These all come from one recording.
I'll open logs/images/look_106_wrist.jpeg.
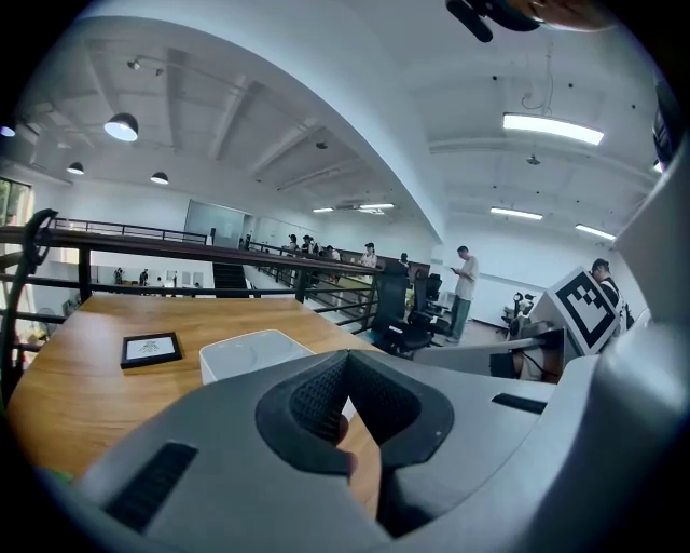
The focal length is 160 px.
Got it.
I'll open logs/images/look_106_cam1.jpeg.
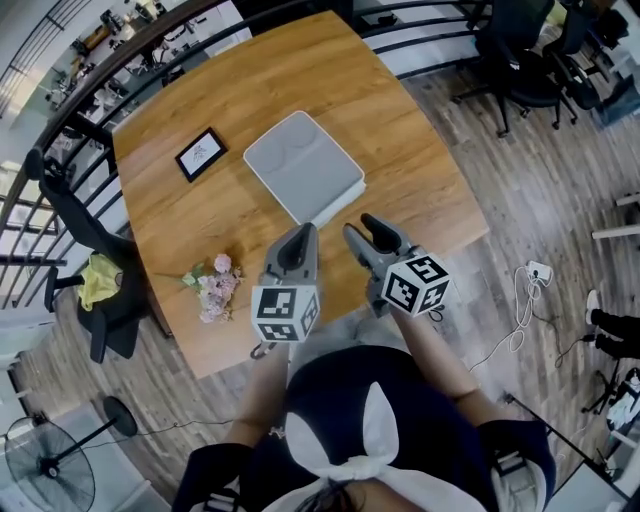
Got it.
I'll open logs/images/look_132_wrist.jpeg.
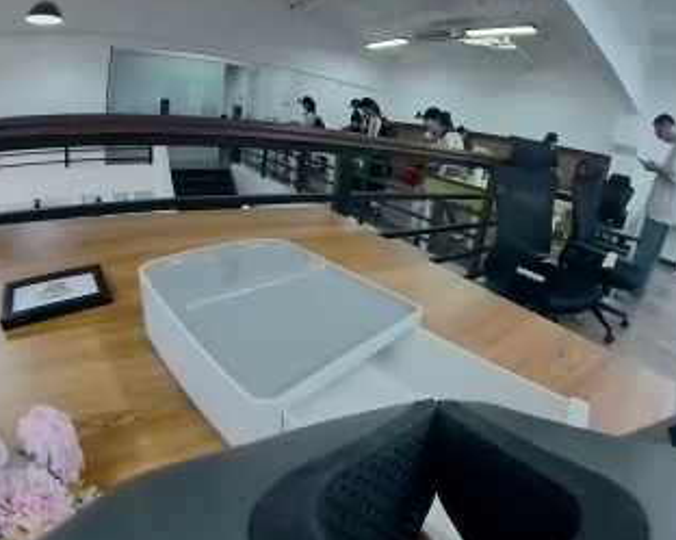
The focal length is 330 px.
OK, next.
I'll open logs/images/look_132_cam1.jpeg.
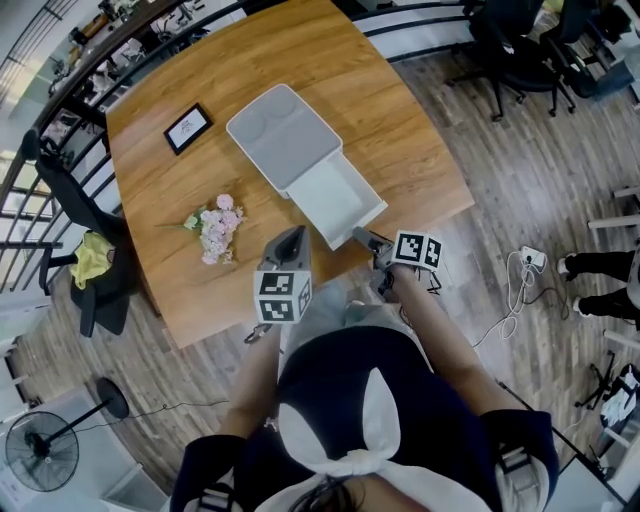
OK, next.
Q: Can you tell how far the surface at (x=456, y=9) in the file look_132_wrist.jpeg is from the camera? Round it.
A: 4.5 metres
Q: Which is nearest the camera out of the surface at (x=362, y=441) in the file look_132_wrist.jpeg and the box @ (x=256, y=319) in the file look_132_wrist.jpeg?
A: The surface at (x=362, y=441) in the file look_132_wrist.jpeg
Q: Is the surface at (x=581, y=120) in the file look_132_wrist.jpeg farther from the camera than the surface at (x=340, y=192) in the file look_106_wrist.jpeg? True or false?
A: False
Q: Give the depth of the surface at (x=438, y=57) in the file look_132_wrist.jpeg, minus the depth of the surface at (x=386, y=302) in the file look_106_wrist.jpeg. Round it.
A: 3.8 metres
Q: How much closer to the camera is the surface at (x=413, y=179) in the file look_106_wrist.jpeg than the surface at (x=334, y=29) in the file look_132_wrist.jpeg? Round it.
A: 3.7 metres
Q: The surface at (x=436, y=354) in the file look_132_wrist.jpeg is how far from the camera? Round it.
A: 0.3 metres
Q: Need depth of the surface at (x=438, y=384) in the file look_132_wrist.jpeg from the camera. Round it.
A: 0.3 metres
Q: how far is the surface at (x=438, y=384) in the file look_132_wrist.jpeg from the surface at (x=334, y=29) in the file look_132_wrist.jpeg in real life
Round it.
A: 7.8 metres
